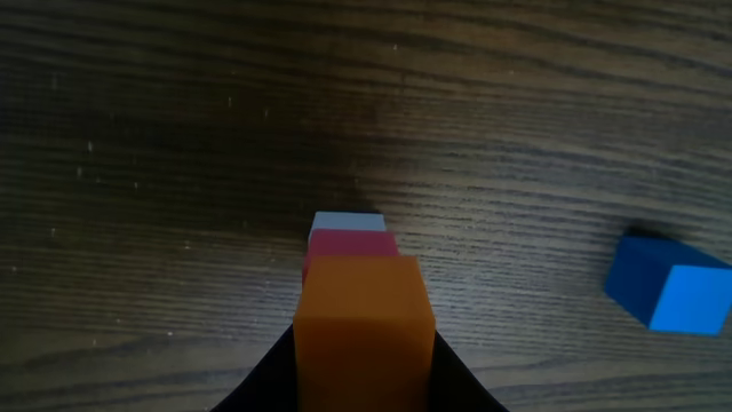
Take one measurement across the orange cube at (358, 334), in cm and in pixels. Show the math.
Real span ≈ 2.8 cm
Opposite edges: (294, 334), (434, 334)
Span in the image = 434 - 294 = 140 px
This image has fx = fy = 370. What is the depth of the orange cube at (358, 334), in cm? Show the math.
Distance from the camera = focal length · real span / span in the image = 370 · 2.8 / 140 = 7.4 cm
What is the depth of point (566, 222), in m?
0.145
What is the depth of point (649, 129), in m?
0.136
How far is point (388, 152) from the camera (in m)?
0.136
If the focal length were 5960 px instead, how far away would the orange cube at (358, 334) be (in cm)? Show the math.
Distance from the camera = focal length · real span / span in the image = 5960 · 2.8 / 140 = 119.2 cm
